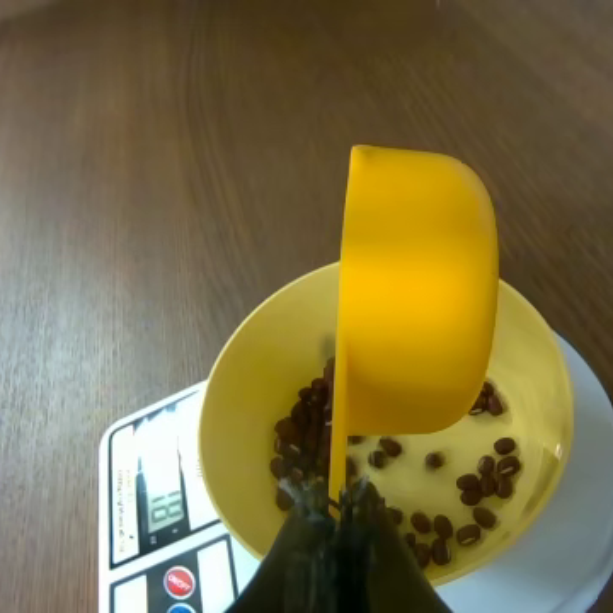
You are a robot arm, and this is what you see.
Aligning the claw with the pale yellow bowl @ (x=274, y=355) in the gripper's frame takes 3 centimetres left and 4 centimetres down.
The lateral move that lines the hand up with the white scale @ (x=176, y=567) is 7 centimetres left.
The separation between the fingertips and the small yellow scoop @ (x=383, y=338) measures 3 centimetres.
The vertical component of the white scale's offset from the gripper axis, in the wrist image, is 12 centimetres down.
